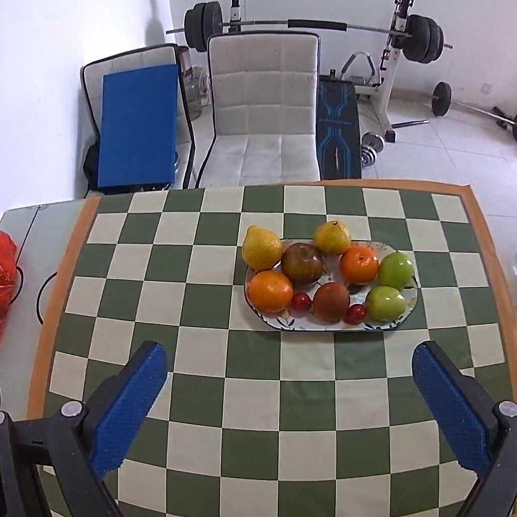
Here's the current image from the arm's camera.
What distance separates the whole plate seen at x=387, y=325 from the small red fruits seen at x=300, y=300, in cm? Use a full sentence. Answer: The segment joining the whole plate and the small red fruits has a length of 13.8 cm.
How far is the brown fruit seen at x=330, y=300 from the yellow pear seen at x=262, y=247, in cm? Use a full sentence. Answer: Measured in 3D, the distance from the brown fruit to the yellow pear is 12.2 cm.
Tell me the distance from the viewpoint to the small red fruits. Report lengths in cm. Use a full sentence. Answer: In camera coordinates, the small red fruits have a depth of 45.3 cm.
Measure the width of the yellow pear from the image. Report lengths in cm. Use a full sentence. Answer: The yellow pear is roughly 5.9 cm across.
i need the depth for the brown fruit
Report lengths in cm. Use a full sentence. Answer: The depth of the brown fruit is 43.0 cm.
